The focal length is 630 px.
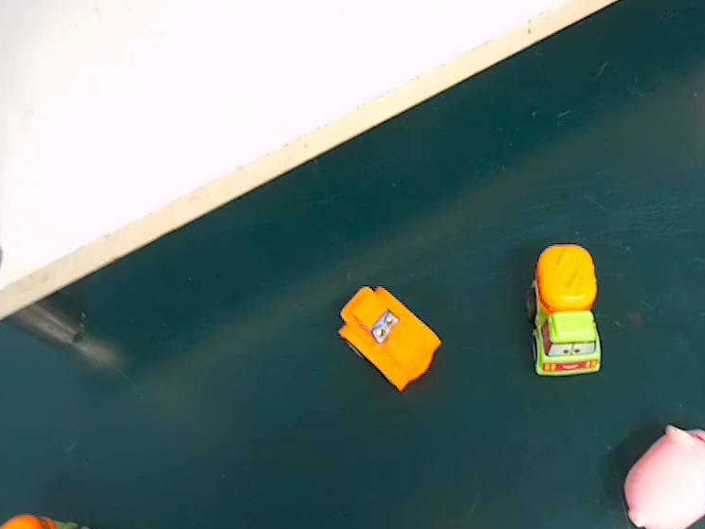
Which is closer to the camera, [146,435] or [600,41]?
[146,435]

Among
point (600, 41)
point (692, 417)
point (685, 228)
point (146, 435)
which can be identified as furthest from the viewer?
point (600, 41)

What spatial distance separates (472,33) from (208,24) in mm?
136

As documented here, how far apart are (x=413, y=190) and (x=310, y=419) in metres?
0.12

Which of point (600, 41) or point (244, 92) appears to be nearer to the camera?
point (244, 92)

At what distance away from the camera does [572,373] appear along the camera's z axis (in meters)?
0.28

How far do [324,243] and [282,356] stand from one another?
2.31 inches

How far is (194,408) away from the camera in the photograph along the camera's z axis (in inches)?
12.90

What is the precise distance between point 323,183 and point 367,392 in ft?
0.37

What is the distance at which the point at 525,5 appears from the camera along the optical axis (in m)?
0.29

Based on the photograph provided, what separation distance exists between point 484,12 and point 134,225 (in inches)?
7.24

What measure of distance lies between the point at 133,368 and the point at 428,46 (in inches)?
8.14

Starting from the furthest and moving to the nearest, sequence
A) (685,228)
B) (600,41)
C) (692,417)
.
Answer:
(600,41) → (685,228) → (692,417)

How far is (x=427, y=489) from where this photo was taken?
0.928 feet

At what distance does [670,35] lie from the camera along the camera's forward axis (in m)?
0.34

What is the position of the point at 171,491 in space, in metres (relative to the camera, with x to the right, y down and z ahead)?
(-0.077, 0.095, 0.314)

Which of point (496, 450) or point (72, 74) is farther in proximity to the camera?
point (72, 74)

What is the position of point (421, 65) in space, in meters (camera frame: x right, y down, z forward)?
(0.034, -0.087, 0.295)

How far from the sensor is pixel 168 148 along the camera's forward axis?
311mm

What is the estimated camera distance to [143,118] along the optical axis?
0.32 meters

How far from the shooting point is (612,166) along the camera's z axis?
31.9 cm

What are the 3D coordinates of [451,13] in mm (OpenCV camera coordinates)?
(50, -115, 304)

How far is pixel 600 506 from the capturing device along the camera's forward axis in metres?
0.26
